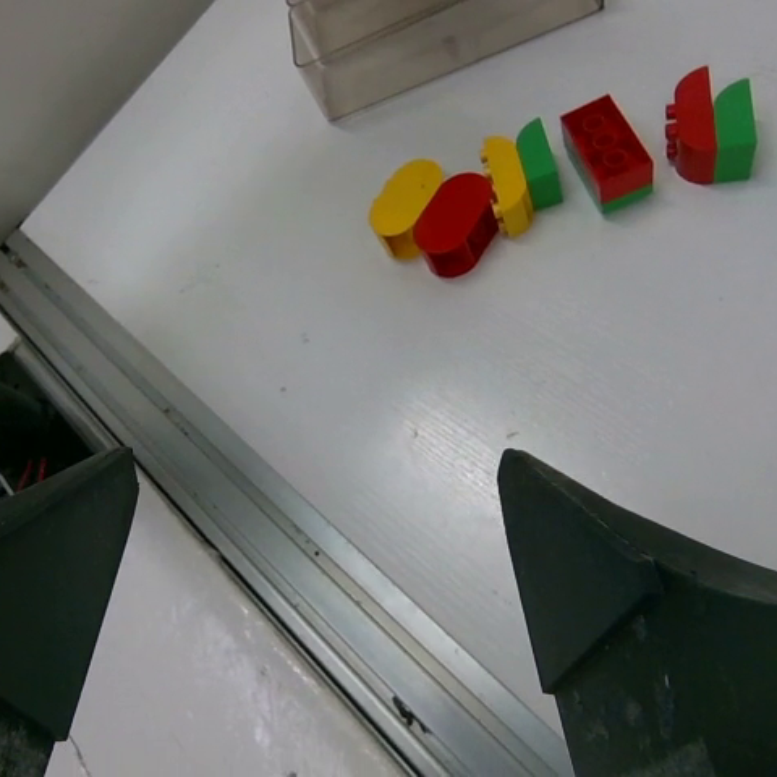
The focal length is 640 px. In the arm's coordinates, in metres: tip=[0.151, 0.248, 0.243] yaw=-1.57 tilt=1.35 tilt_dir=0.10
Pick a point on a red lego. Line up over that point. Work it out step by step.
Red lego: pixel (457, 227)
Where the gripper would land: (513, 595)
Offset right in the image: about -0.002 m
Offset up in the image: about 0.218 m
Image right, in the arm's axes = (cos(yaw), sin(yaw)) = (cos(-1.57), sin(-1.57)) = (0.001, -1.000)
Image up, in the arm's axes = (-sin(yaw), cos(yaw)) = (1.000, 0.001)
Move = offset right * image right + offset up * image up = -0.002 * (0.001, -1.000) + 0.218 * (1.000, 0.001) = (0.218, 0.002) m
New position = tip + move = (0.151, 0.248) + (0.218, 0.002) = (0.369, 0.250) m
Distance to move = sqrt(0.218^2 + 0.002^2) = 0.218 m
Already lined up (within 0.02 m)? 0.218 >= 0.02, so no
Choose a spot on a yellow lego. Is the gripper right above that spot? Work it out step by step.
Yellow lego: pixel (410, 190)
Where the gripper would land: (513, 595)
Offset right in the image: about -0.030 m
Offset up in the image: about 0.258 m
Image right, in the arm's axes = (cos(yaw), sin(yaw)) = (cos(-1.57), sin(-1.57)) = (0.001, -1.000)
Image up, in the arm's axes = (-sin(yaw), cos(yaw)) = (1.000, 0.001)
Move = offset right * image right + offset up * image up = -0.030 * (0.001, -1.000) + 0.258 * (1.000, 0.001) = (0.258, 0.030) m
New position = tip + move = (0.151, 0.248) + (0.258, 0.030) = (0.409, 0.278) m
Distance to move = sqrt(0.258^2 + 0.030^2) = 0.260 m
Lined up (within 0.02 m)? 0.260 >= 0.02, so no
